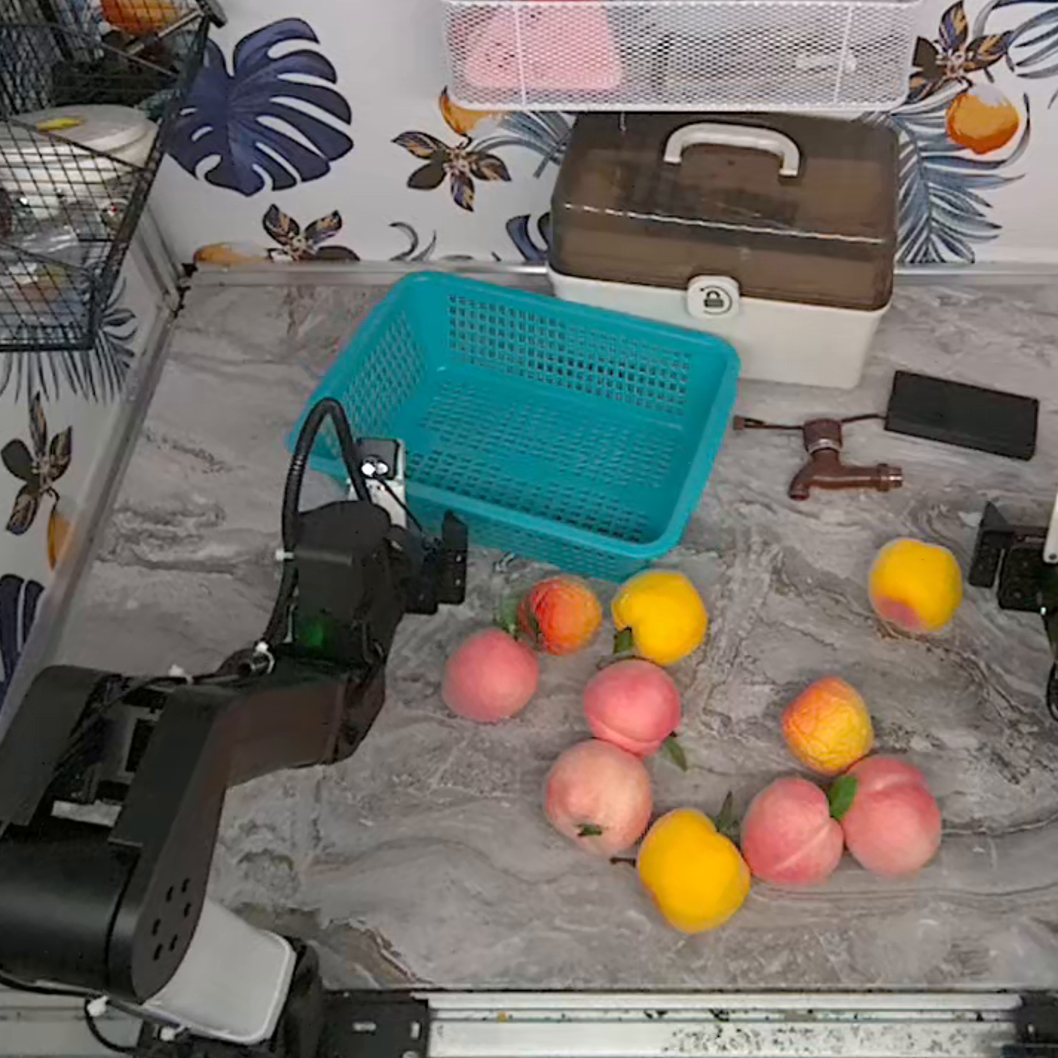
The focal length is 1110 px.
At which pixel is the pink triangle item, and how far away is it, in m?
(552, 33), 0.918 m
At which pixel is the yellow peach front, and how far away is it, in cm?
(688, 868), 78.8 cm
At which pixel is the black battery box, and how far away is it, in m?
(933, 407), 1.107 m
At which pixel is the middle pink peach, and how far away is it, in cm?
(632, 706), 85.4 cm
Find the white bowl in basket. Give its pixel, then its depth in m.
(76, 162), 0.815 m
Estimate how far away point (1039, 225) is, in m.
1.246
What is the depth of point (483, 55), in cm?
91.9
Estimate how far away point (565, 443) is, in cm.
109.3
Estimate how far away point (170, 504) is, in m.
1.052
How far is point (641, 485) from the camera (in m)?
1.047
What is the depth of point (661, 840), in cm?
81.2
